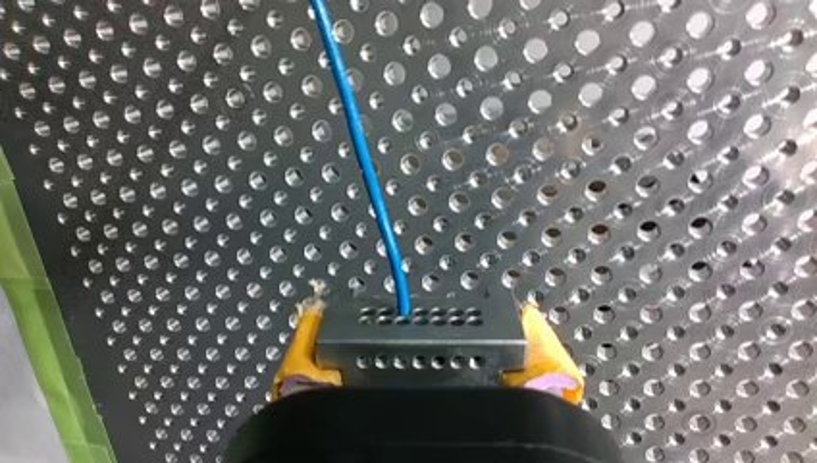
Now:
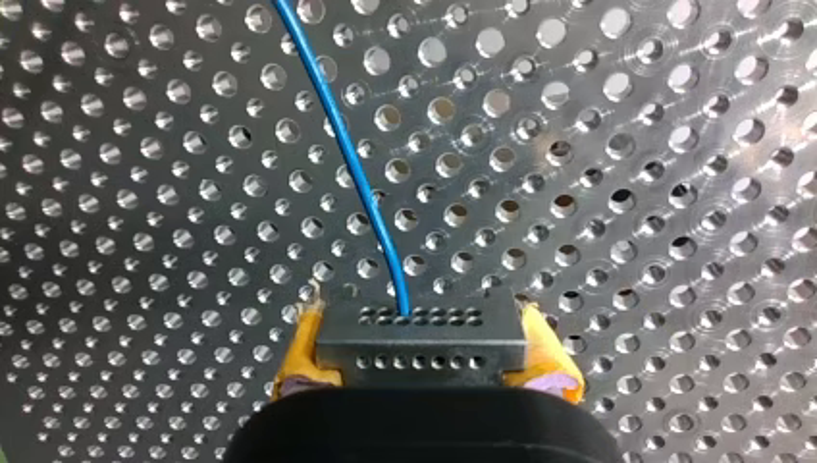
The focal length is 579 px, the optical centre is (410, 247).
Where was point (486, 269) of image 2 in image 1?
[532, 285]
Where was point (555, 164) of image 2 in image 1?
[592, 200]
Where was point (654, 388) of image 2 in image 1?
[676, 391]
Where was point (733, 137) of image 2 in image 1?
[742, 181]
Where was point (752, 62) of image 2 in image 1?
[757, 120]
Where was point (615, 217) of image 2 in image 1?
[642, 244]
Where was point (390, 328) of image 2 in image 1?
on the gripper
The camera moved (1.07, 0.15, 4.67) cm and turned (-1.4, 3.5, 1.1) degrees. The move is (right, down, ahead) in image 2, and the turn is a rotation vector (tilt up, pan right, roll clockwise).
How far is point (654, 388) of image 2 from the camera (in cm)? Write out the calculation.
Match in image 1: (676, 391)
Lens distortion: small
With the camera's turn undone = (676, 391) rotated by (1.4, -3.5, -1.1) degrees = (635, 368)
Shift in y = 368 - 388 = -20 px
Pixels from centre = 368 - 247 = 121 px
Depth = (focal length * move down - pixels from centre * move ahead) / shift = (579 * 0.15 - 121 * 4.67) / (-20) = (86.85 - 565.07) / (-20) = -478.22 / (-20) = 23.9 cm
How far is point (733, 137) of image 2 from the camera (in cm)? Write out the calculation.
Match in image 1: (742, 181)
Lens distortion: small
With the camera's turn undone = (742, 181) rotated by (1.4, -3.5, -1.1) degrees = (696, 163)
Shift in x = 696 - 733 = -37 px
Pixels from centre = 696 - 410 = 286 px
Depth = (focal length * move right - pixels from centre * move ahead) / shift = (579 * 1.07 - 286 * 4.67) / (-37) = (619.53 - 1335.62) / (-37) = -716.09 / (-37) = 19.4 cm
